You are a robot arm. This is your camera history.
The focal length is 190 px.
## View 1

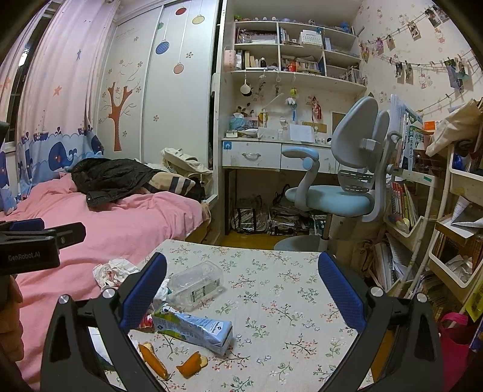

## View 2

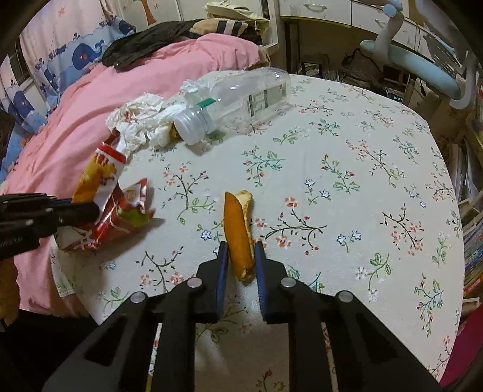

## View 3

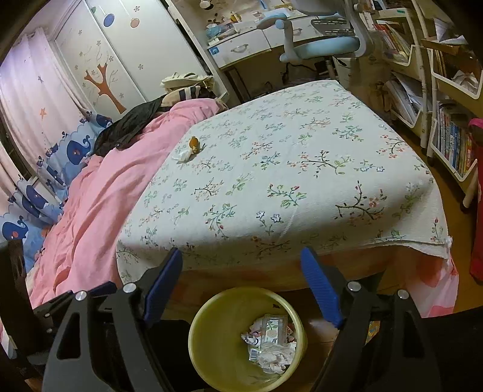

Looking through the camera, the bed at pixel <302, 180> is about 0.20 m away.
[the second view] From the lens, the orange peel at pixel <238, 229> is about 0.13 m away.
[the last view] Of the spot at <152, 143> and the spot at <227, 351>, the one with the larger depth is the spot at <152, 143>.
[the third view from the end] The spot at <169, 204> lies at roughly 0.75 m from the camera.
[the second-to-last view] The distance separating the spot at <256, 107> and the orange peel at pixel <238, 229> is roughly 0.15 m.
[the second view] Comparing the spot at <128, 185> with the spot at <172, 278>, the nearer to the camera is the spot at <172, 278>.
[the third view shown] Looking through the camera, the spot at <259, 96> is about 1.36 m away.
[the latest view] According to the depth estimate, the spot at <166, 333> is 0.29 m from the camera.
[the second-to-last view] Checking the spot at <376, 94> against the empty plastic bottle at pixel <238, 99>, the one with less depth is the empty plastic bottle at pixel <238, 99>.
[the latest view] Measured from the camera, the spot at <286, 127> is 0.31 m away.
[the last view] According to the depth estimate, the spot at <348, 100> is 0.29 m from the camera.
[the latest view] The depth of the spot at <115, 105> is 1.25 m.
